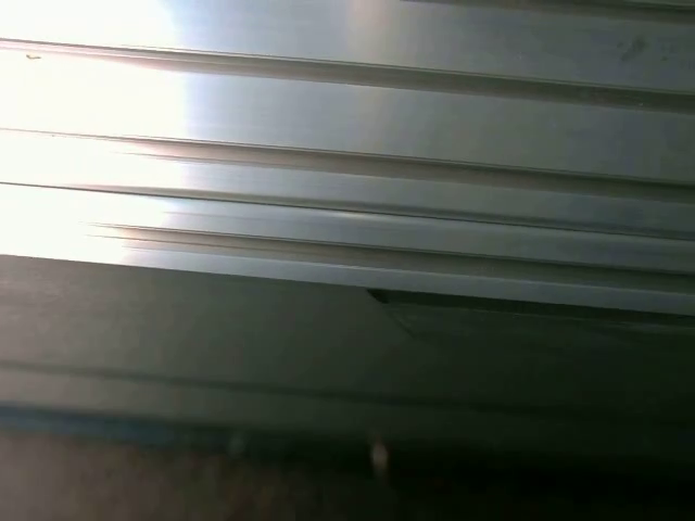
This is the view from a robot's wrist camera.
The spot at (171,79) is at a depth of 8 inches.
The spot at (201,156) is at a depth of 8 inches.
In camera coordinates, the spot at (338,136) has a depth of 8 inches.
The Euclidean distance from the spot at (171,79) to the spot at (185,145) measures 1 inch.
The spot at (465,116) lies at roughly 8 inches from the camera.
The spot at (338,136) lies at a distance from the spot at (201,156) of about 3 inches.
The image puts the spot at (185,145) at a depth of 8 inches.
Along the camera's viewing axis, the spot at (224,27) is 7 inches out.
